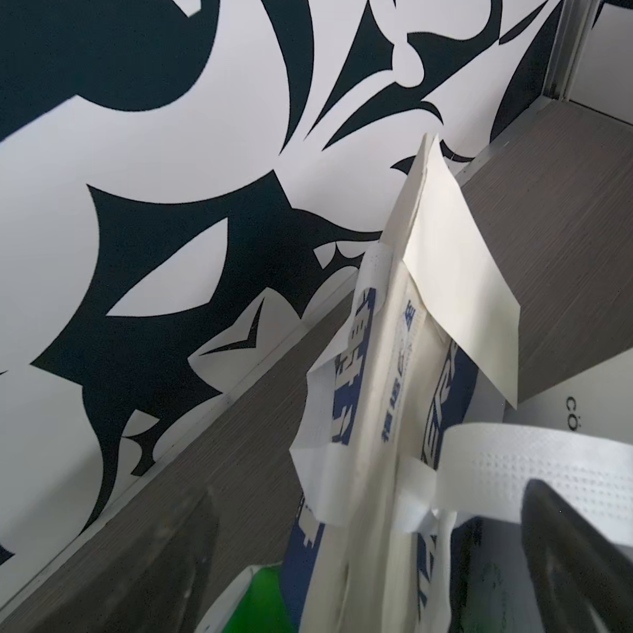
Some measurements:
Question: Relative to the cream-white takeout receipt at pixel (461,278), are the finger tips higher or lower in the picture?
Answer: The finger tips are lower in the picture.

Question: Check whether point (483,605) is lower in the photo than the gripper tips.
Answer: Yes.

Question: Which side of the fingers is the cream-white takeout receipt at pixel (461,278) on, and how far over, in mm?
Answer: I'd say 50 mm right.

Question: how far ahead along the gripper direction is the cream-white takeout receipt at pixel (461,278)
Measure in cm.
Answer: Close to 10.2 cm.

